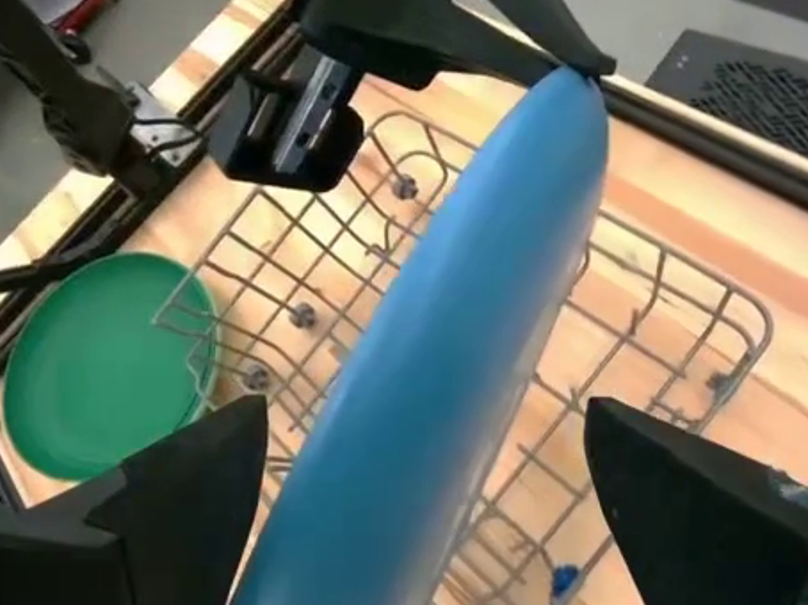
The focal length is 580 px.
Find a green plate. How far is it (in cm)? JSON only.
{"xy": [105, 387], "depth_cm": 63.0}
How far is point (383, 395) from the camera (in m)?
0.091
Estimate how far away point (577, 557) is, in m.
0.435
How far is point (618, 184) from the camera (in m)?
0.532
